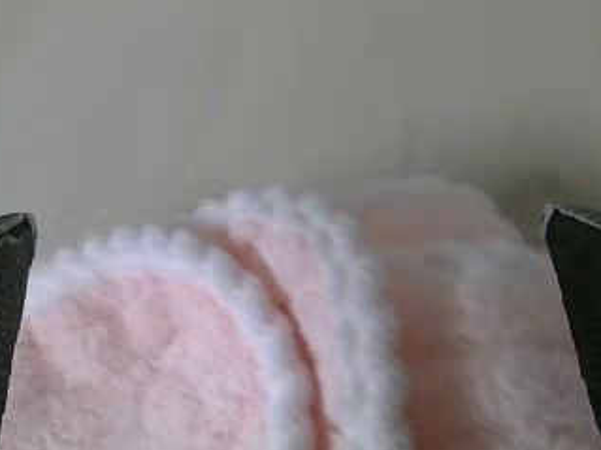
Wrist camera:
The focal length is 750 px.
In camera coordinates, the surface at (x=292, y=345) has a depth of 11.2 cm.
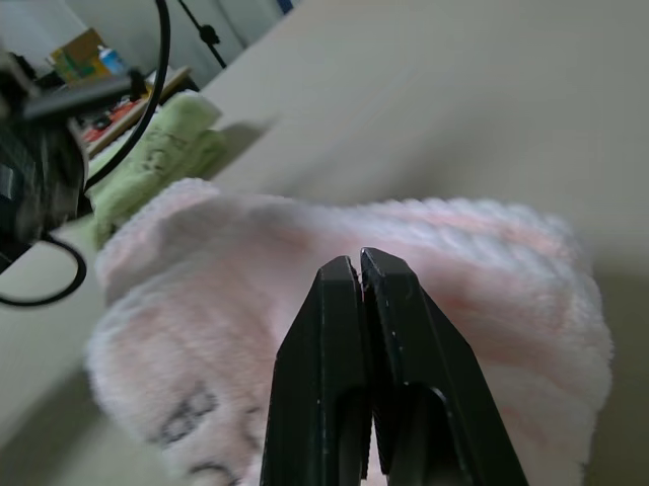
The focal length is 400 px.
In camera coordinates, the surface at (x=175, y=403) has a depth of 11.5 cm.
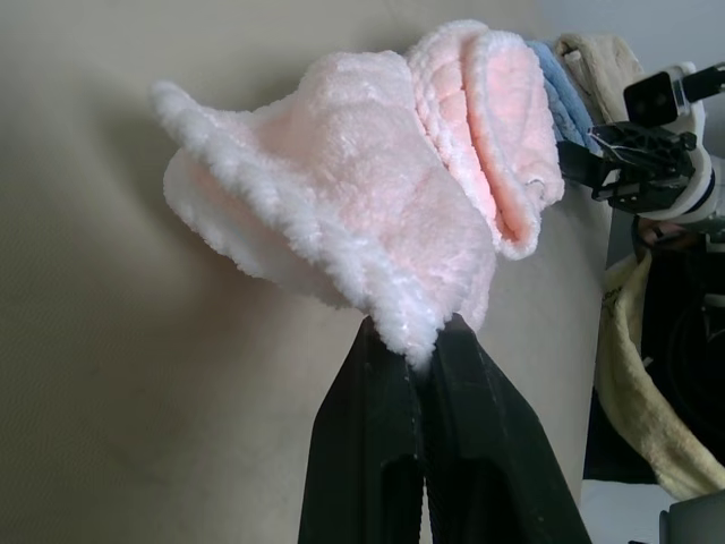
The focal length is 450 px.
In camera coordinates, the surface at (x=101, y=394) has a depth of 10.3 cm.
